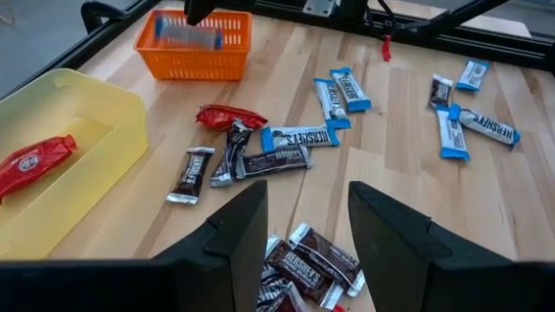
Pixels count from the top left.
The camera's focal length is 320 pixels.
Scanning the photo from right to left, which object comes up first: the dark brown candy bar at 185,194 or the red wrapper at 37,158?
The dark brown candy bar

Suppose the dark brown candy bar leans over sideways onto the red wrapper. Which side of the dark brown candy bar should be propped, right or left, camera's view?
Left

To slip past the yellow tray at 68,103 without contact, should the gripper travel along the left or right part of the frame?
Right

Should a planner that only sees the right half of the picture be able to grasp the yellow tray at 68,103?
No

